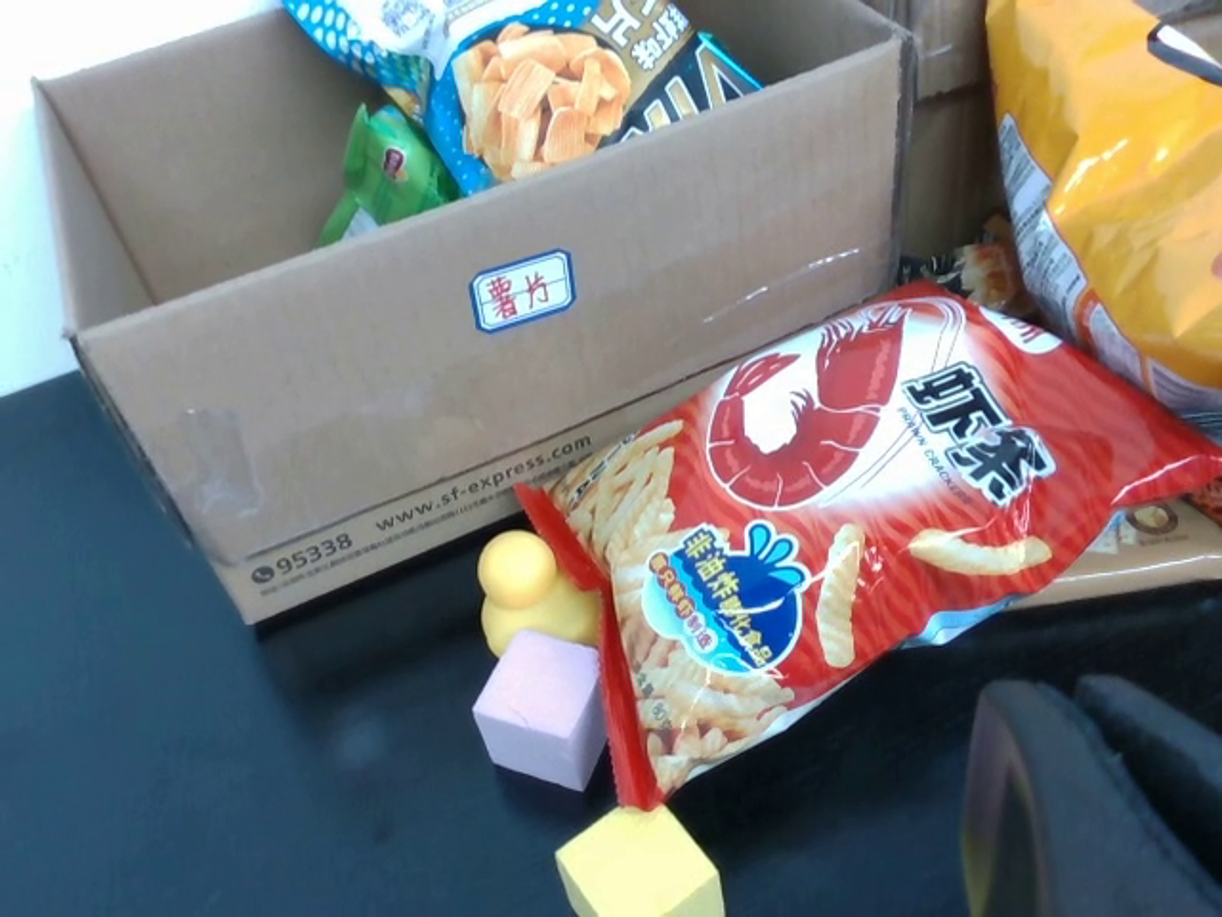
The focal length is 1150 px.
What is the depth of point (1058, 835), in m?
0.08
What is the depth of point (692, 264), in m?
0.44
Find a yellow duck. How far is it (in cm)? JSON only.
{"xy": [527, 593], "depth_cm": 43.1}
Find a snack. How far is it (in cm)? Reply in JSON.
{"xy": [892, 469], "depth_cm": 37.2}
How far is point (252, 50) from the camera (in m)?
0.55
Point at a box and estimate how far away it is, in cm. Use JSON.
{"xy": [319, 405], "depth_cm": 41.1}
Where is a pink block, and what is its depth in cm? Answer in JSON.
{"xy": [541, 725], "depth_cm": 38.4}
